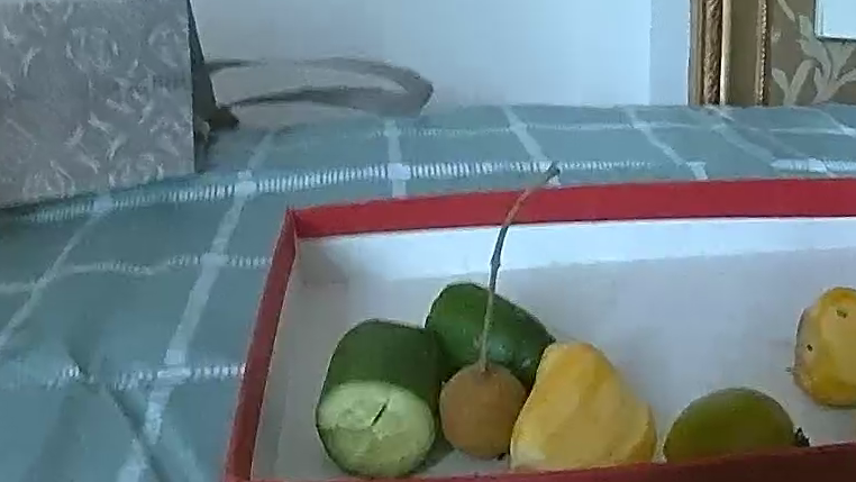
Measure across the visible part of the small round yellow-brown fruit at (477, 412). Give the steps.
Actual size ≈ 2.6 cm
Endpoints: (464, 452), (494, 362)
Size in pixels = √((494 − 464)² + (452 − 362)²) = 95 px
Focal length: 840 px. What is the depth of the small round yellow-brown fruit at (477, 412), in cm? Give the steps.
Distance from the camera = focal length × actual size ÷ size in pixels = 840 × 2.6 ÷ 95 = 23.0 cm
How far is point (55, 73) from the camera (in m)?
0.461
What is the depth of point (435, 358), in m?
0.252
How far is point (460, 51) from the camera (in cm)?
77.8
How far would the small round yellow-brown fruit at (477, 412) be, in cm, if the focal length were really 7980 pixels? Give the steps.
Distance from the camera = focal length × actual size ÷ size in pixels = 7980 × 2.6 ÷ 95 = 218.4 cm
